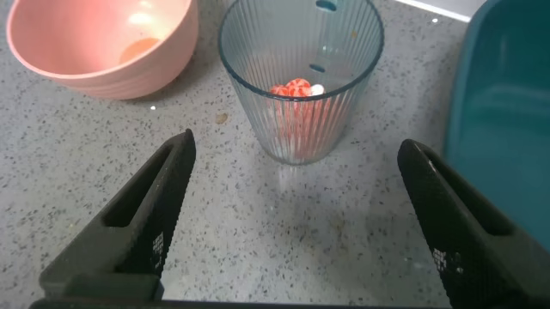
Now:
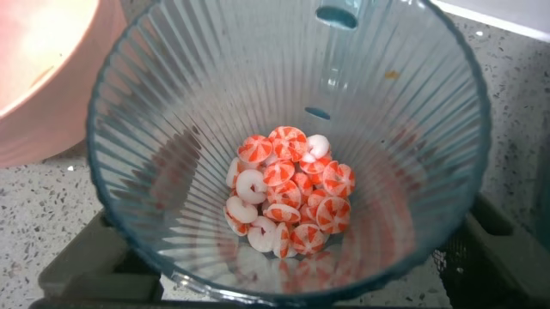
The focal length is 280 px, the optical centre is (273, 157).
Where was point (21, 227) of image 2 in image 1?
[123, 143]
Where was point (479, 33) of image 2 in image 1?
[435, 20]
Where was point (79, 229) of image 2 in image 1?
[161, 144]
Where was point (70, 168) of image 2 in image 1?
[153, 107]
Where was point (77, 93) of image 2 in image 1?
[176, 48]
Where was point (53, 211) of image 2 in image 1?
[144, 133]
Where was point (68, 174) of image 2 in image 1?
[151, 111]
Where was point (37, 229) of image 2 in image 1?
[134, 144]
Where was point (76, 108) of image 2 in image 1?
[173, 58]
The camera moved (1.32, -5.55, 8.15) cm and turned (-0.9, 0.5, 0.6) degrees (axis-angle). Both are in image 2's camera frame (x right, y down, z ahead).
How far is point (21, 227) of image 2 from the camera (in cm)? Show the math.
Same point in image 1: (123, 143)
Lens distortion: small
Without the rotation = (123, 143) rotated by (0.9, -0.5, -0.6) degrees = (120, 140)
Parallax in x = 120 - 21 = 99 px
Pixels from centre = 120 - 273 = -153 px
Depth = (focal length * move right - pixels from centre * move ahead) / parallax = (280 * 1.32 - (-153) * 8.15) / 99 = (369.6 - (-1246.95)) / 99 = 1616.55 / 99 = 16.3 cm
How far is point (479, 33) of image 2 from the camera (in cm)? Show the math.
Same point in image 1: (435, 20)
Lens distortion: small
Without the rotation = (435, 20) rotated by (0.9, -0.5, -0.6) degrees = (432, 14)
Parallax in x = 432 - 479 = -47 px
Pixels from centre = 432 - 273 = 159 px
Depth = (focal length * move right - pixels from centre * move ahead) / parallax = (280 * 1.32 - 159 * 8.15) / (-47) = (369.6 - 1295.85) / (-47) = -926.25 / (-47) = 19.7 cm
